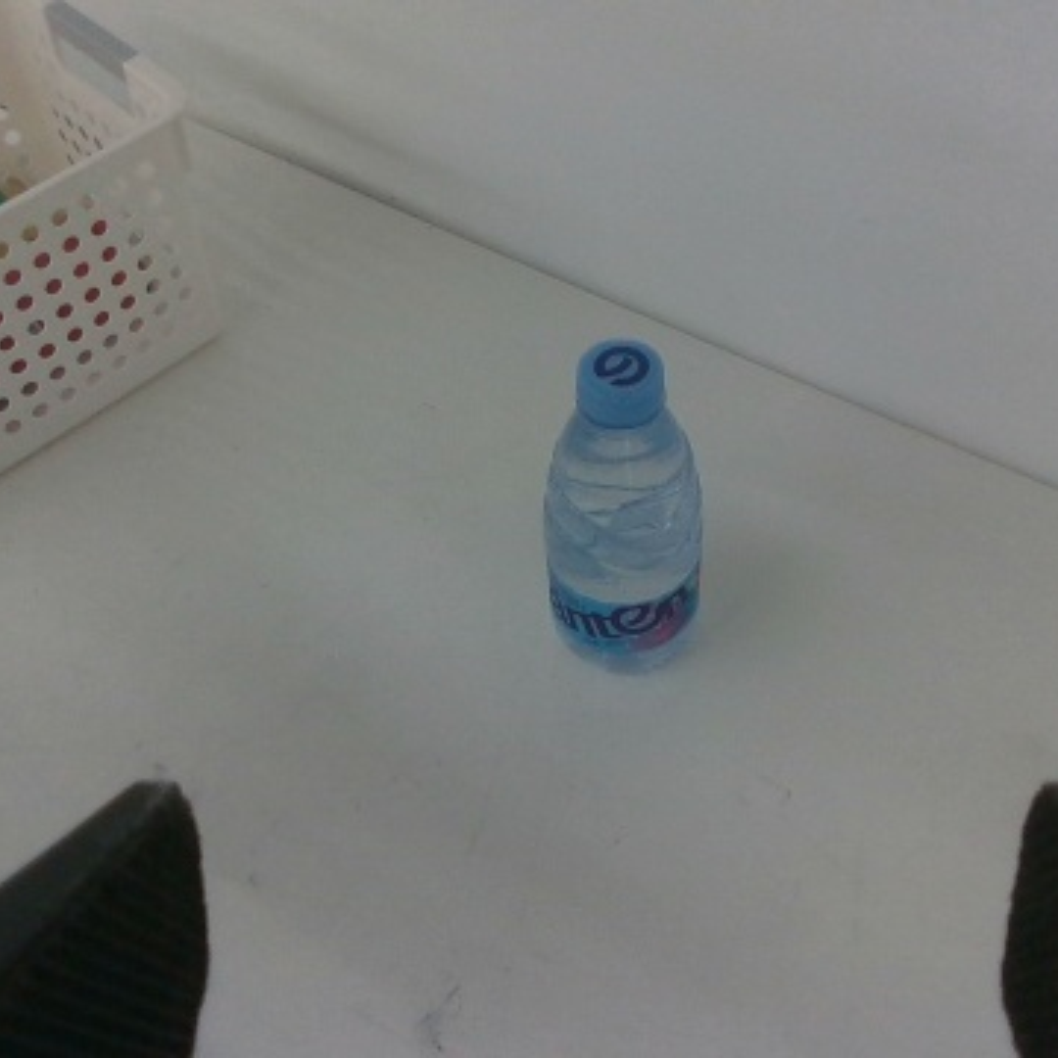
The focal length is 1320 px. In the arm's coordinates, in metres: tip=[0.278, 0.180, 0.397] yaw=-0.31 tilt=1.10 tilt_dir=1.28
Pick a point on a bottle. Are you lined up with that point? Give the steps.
Bottle: at (621, 506)
Going straight down, the gripper lands: below the picture
Offset right in the picture ≈ 0.015 m
Offset up in the picture ≈ 0.290 m
Picture right, in the arm's axes = (cos(yaw), sin(yaw)) = (cos(-0.31), sin(-0.31)) = (0.952, -0.305)
Picture up, in the arm's axes = (-sin(yaw), cos(yaw)) = (0.305, 0.952)
Move = offset right × picture right + offset up × picture up = 0.015 × (0.952, -0.305) + 0.290 × (0.305, 0.952) = (0.103, 0.272) m
Target = tip + move = (0.278, 0.180) + (0.103, 0.272) = (0.381, 0.452) m
Distance to move = √(0.103² + 0.272²) = 0.291 m
Lined up (within 0.02 m)? 0.291 ≥ 0.02, so no
